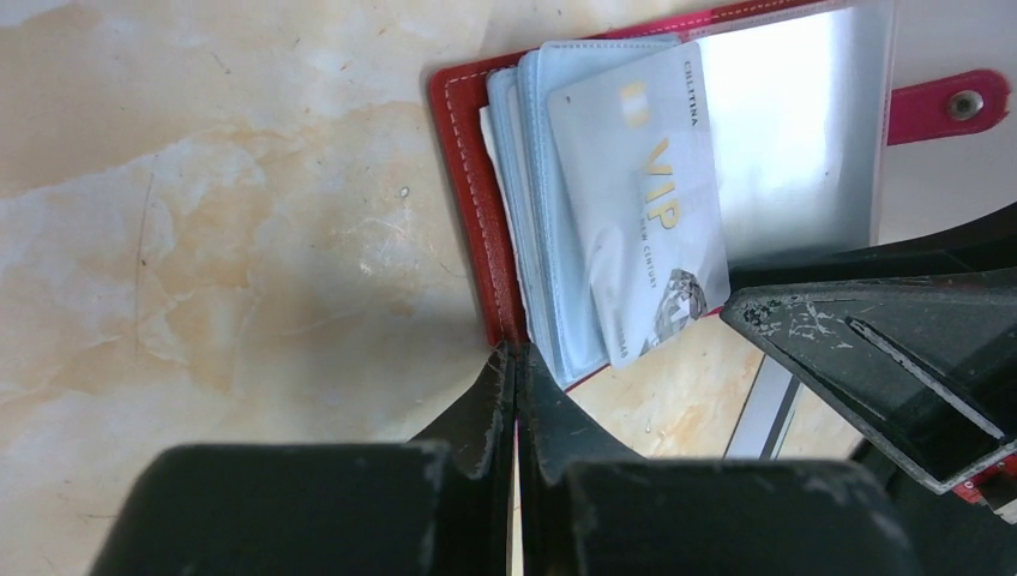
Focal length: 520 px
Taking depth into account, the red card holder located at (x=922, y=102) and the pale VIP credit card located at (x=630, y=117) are 15.9cm apart.
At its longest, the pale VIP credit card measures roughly 8.3cm.
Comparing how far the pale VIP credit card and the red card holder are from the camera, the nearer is the pale VIP credit card.
